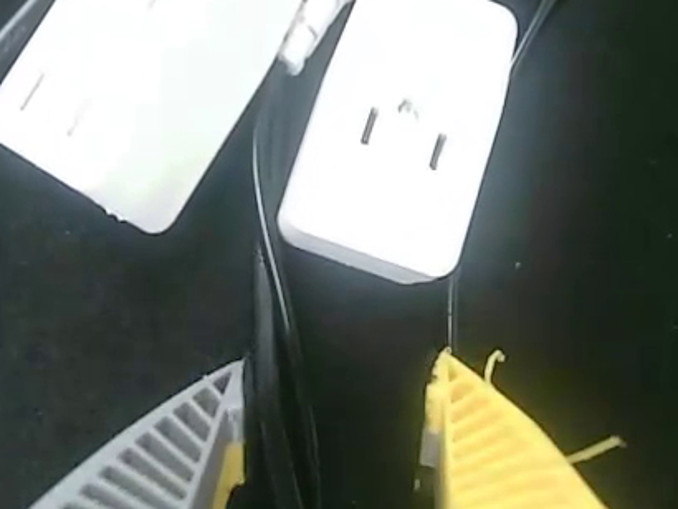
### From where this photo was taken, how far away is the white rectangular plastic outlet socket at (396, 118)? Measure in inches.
around 5.0 inches

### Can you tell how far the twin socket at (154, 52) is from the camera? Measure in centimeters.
around 11.8 centimeters

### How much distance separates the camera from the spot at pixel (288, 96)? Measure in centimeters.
around 13.7 centimeters

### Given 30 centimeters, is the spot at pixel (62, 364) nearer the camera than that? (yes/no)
yes

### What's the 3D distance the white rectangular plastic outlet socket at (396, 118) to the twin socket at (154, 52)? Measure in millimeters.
around 40 millimeters

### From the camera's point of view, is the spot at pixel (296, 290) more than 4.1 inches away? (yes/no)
yes

